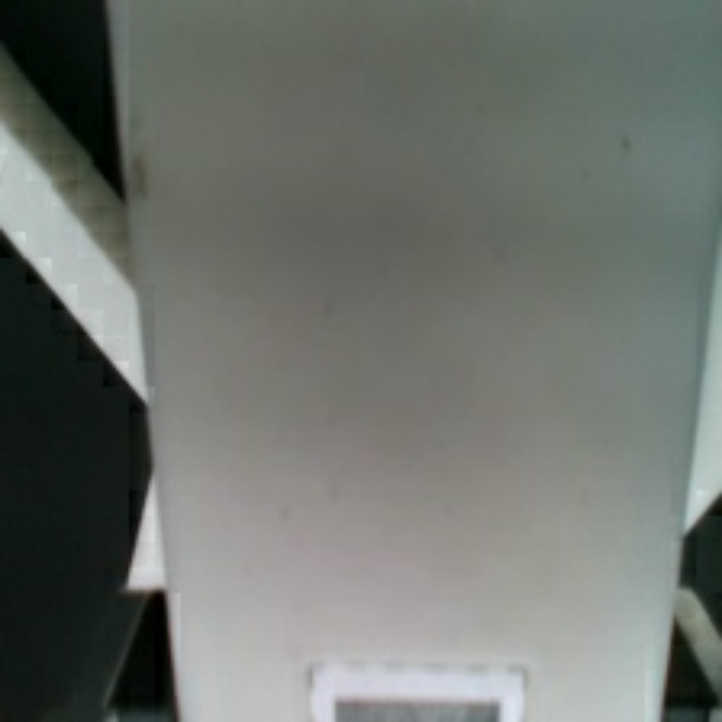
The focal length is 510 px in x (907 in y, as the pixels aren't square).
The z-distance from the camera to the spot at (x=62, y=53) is 20.4cm.
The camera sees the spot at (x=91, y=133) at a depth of 20.8cm.
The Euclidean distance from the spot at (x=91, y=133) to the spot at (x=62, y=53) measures 2.0cm.
